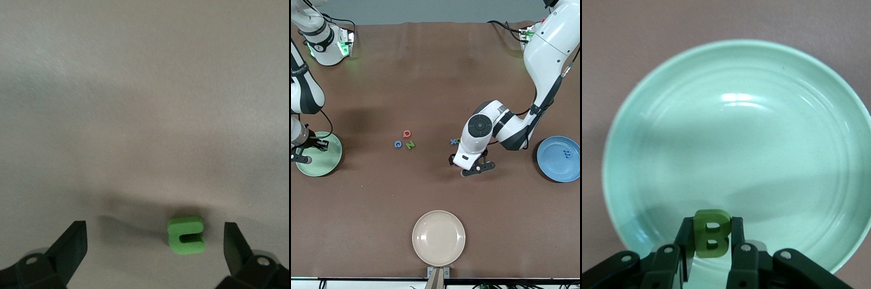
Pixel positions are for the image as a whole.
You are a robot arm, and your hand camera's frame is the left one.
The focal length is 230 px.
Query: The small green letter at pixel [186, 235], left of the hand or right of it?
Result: right
